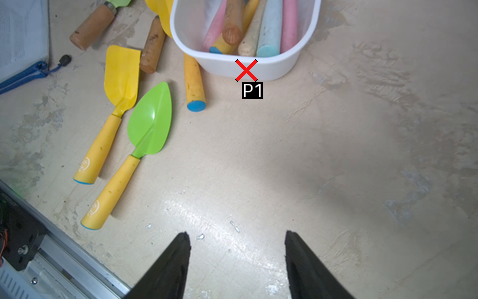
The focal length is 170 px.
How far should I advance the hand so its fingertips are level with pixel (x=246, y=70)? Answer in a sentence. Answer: Along where the gripper points, the separation between its tips and pixel (x=246, y=70) is 15.6 cm.
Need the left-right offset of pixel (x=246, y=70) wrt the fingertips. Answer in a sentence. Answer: For the fingers to line up with pixel (x=246, y=70), the hand should shift 1.0 cm right.
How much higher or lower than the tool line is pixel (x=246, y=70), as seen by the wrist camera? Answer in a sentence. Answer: To line the gripper up with pixel (x=246, y=70) in its own frame, it must move 7.6 cm up.
